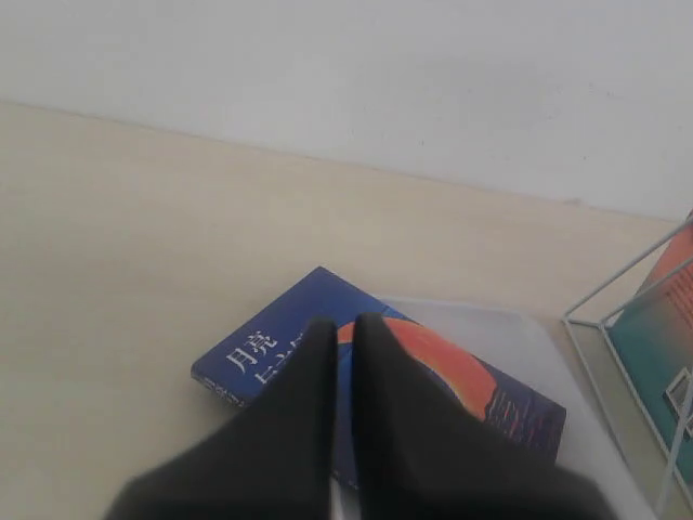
**Question:** Give the pixel coordinates of a book.
**Answer:** (261, 351)

**Question:** I need the actual distance from point (356, 87) to point (679, 185), not the on-screen one. Reply in plain English.
**Answer:** roughly 453 mm

